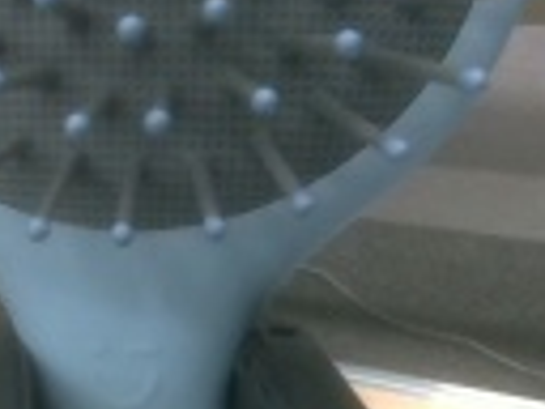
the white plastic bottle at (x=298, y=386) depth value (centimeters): Not visible.
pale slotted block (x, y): Not in view.
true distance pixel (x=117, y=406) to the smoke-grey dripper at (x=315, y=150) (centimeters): Not visible.
